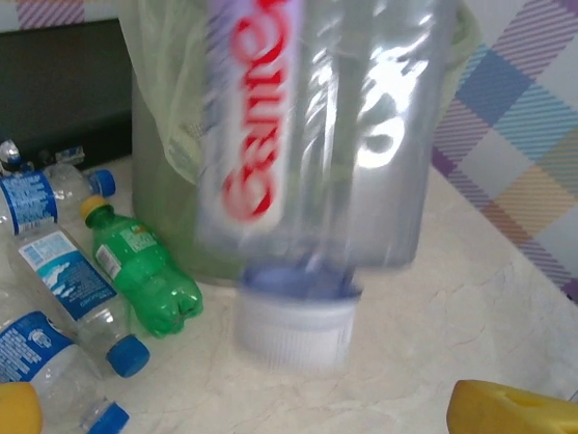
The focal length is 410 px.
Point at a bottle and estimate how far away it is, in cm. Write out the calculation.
Pixel: (164, 296)
Opposite edges: (113, 282), (159, 242)
Size in the image = √((159 - 113)² + (282 - 242)²) = 61 px
Actual size ≈ 5.5 cm
Distance from the camera = focal length · actual size / size in the image = 410 · 5.5 / 61 = 37.0 cm
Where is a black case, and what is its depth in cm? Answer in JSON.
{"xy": [44, 92], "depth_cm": 44.9}
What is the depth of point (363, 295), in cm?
48.8
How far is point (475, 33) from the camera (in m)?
0.276
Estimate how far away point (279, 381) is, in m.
0.396
